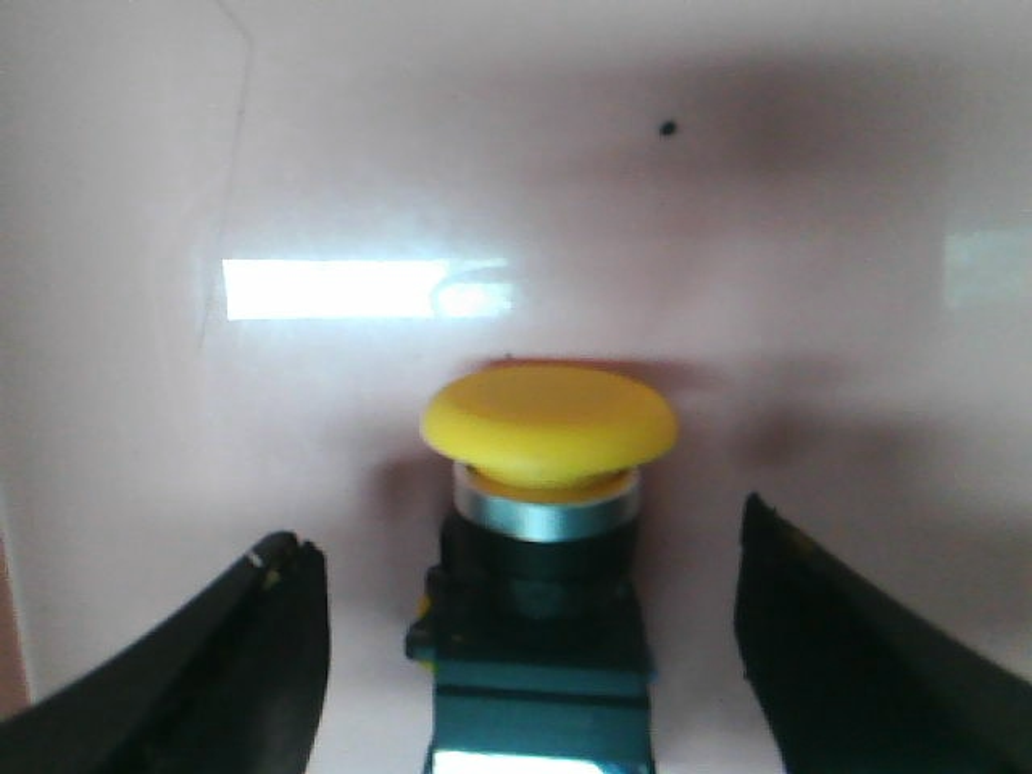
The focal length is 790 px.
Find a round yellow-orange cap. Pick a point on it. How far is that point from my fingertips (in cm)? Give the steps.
Where the fingertips would meet: pixel (531, 586), depth ≈ 11.7 cm
Round yellow-orange cap: pixel (536, 426), depth ≈ 11.2 cm
Forward = object depth - fingertip depth = 11.2 - 11.7 = -0.5 cm
Right of the fingertips ≈ 0.0 cm
Down from the fingertips ≈ -2.4 cm
Straight-line distance = sqrt(forward^2 + right^2 + down^2) = sqrt((-0.5)^2 + 0.0^2 + (-2.4)^2) = 2.5 cm
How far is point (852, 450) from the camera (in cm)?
14.1
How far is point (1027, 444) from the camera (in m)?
0.139
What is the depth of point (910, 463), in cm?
14.1
